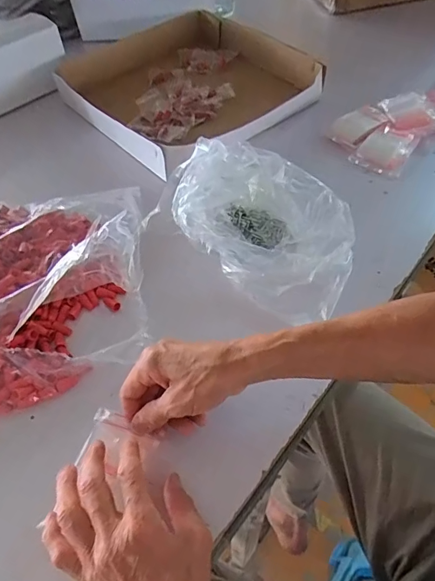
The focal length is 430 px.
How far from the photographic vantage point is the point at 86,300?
0.518 m

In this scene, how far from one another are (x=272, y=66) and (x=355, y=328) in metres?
0.673

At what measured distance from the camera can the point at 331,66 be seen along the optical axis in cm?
113.4

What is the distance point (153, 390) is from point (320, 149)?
1.555ft

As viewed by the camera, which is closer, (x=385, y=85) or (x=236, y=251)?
(x=236, y=251)

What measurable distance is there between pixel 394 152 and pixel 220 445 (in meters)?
0.510

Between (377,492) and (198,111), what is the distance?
25.44 inches

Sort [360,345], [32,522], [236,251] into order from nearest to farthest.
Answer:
[360,345], [32,522], [236,251]

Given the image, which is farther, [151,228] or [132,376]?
[151,228]

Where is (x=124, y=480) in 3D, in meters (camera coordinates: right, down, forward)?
(-0.072, 0.147, 0.328)

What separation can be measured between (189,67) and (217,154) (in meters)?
0.451

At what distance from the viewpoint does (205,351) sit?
14.42 inches

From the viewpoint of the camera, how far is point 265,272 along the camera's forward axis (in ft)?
1.665

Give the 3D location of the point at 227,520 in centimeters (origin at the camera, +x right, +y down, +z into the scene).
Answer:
(0.8, 19.7, 36.4)

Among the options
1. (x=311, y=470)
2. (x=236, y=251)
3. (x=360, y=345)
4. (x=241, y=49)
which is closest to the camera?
(x=360, y=345)

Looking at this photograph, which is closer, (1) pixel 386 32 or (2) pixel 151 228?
(2) pixel 151 228

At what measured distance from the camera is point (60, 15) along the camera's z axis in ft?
3.224

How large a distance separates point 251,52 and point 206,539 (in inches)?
33.04

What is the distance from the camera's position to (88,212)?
24.22 inches

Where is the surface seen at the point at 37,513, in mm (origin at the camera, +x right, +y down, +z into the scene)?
(-183, 226, 427)

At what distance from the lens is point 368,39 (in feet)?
3.394

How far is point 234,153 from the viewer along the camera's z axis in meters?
0.557

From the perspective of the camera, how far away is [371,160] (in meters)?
0.654
